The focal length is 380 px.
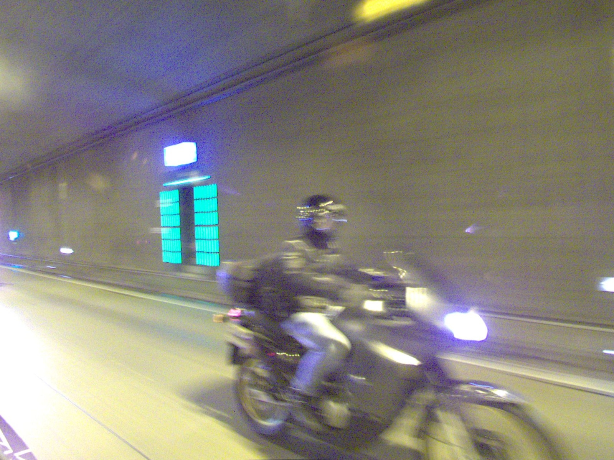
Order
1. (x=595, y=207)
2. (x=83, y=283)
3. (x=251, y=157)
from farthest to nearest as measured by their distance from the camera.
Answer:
1. (x=83, y=283)
2. (x=251, y=157)
3. (x=595, y=207)

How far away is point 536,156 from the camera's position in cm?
543

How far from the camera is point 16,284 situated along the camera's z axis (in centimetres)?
1096

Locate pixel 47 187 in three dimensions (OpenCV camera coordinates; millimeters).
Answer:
(-12770, -2034, 18455)

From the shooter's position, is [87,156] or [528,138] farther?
[87,156]

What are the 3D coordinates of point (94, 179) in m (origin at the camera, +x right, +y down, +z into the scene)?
(-8.35, -1.95, 14.78)

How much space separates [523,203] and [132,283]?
9689 millimetres

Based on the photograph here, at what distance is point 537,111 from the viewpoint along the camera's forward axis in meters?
5.38

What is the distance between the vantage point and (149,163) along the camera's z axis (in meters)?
12.0

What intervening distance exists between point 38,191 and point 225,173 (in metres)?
15.4

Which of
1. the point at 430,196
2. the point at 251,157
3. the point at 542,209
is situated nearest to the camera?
the point at 542,209

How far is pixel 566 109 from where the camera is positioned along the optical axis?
5.21 m

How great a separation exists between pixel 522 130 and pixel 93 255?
15381 mm

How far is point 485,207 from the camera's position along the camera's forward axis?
5912mm

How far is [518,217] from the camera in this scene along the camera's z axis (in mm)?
5570

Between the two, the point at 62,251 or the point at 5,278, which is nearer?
the point at 5,278

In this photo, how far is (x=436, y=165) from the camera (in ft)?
20.6

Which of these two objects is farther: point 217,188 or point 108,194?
point 108,194

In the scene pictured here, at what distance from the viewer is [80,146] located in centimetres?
1571

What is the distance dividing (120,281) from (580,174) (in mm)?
11218

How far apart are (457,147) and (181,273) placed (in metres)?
8.25

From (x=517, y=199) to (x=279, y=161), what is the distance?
4711 mm

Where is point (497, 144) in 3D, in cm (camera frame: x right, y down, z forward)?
(279, -122, 570)
